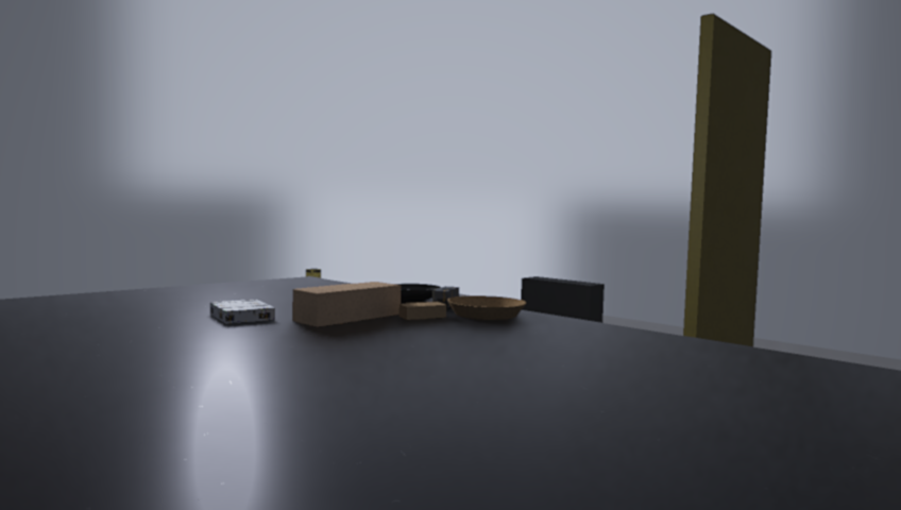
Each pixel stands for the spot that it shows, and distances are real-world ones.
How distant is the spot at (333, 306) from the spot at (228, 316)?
Approx. 147mm.
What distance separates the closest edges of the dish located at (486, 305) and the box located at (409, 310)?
Approx. 14mm.
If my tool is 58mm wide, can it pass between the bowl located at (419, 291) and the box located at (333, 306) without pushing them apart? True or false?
True.
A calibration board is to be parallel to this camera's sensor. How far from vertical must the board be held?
Approx. 4 degrees.
